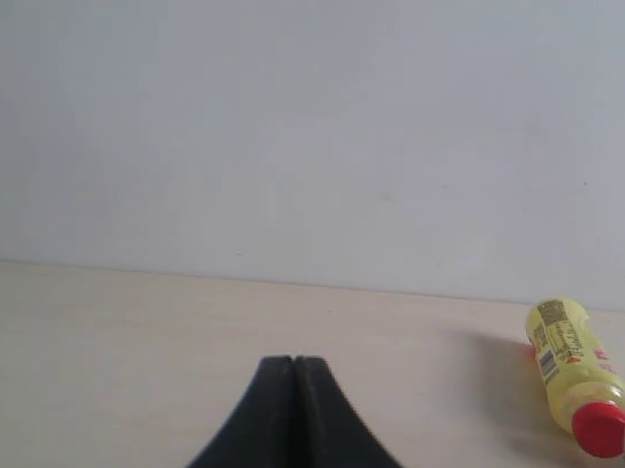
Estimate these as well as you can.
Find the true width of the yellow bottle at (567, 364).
Approximately 2.3 inches.

